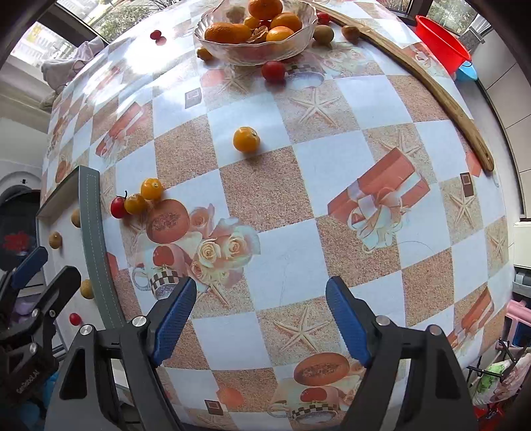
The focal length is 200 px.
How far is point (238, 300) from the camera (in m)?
0.17
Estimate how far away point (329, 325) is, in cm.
15.3
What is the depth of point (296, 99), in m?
0.16
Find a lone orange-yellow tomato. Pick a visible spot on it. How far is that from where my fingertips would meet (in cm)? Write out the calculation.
Where the fingertips would meet: pixel (262, 282), depth: about 12.9 cm
Lone orange-yellow tomato: pixel (246, 139), depth: about 15.0 cm
Ahead = object depth - fingertip depth = 15.0 - 12.9 = 2.1 cm
Right of the fingertips: about -1.2 cm
Down from the fingertips: about -10.5 cm
Total distance = sqrt(ahead^2 + right^2 + down^2) = sqrt(2.1^2 + (-1.2)^2 + (-10.5)^2) = 10.8 cm
